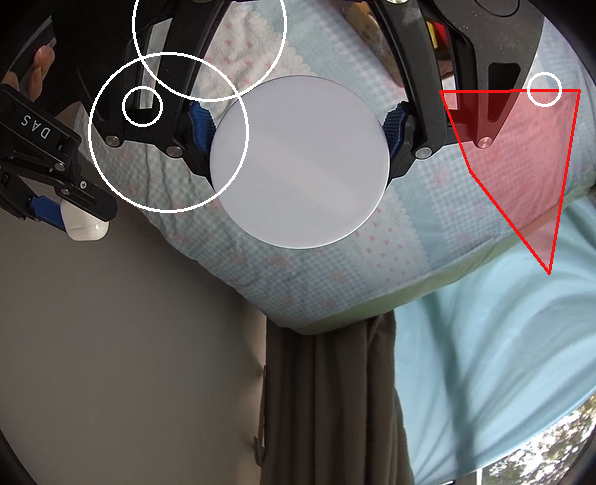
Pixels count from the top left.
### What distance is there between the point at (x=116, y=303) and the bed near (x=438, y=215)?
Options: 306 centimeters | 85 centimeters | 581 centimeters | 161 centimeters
85 centimeters

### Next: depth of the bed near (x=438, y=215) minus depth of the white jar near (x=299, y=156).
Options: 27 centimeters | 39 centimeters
39 centimeters

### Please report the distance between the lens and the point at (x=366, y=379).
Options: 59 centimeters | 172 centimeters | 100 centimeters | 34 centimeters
59 centimeters

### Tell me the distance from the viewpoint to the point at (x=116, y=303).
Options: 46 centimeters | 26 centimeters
46 centimeters

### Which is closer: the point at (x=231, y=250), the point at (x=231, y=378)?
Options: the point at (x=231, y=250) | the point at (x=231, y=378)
the point at (x=231, y=250)

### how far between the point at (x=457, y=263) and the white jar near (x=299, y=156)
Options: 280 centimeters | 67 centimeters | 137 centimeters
67 centimeters

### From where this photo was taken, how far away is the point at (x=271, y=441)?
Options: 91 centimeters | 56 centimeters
56 centimeters

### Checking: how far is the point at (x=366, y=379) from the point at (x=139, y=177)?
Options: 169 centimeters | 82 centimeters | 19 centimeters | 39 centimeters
82 centimeters

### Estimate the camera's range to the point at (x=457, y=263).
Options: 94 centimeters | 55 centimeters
55 centimeters

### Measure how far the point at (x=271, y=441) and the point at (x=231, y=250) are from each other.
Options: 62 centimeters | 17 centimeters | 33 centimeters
62 centimeters

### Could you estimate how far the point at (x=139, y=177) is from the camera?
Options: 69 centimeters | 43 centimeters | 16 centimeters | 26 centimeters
43 centimeters

